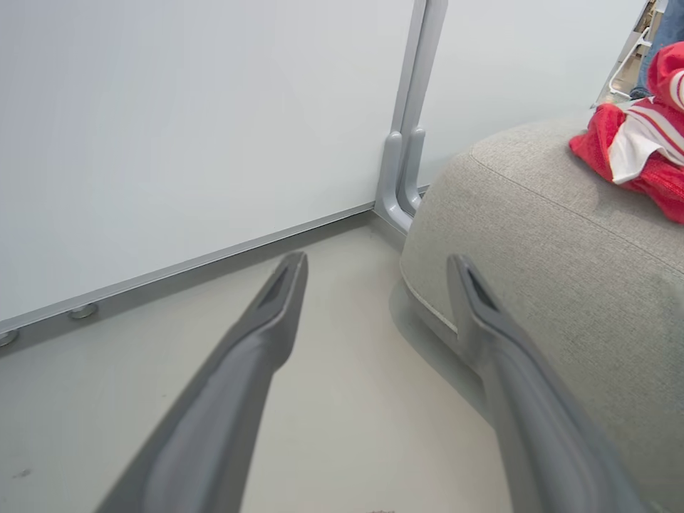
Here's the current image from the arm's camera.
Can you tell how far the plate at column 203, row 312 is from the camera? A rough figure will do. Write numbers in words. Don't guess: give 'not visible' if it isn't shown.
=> not visible
Find a pale wall panel and give the pixel. Don't guess: give 'not visible' if it isn't shown.
=> column 159, row 142
Work out how far the surface at column 479, row 177 is from the camera's viewpoint. A rough figure will do. Write numbers in words.
=> Forty centimetres.
Work out how far the grey metal post at column 402, row 164 is from the camera's viewpoint. A rough figure will do. Write numbers in words. Don't guess: give 'not visible' if it isn't shown.
=> Seventy-three centimetres.
I'm wondering how far the surface at column 258, row 138 is from the seat at column 623, row 320. A rough figure will do. Write numbers in words. Don't guess: give 'not visible' if it isn't shown.
=> Forty-nine centimetres.
The surface at column 145, row 496 closer than the surface at column 149, row 382?
=> Yes.
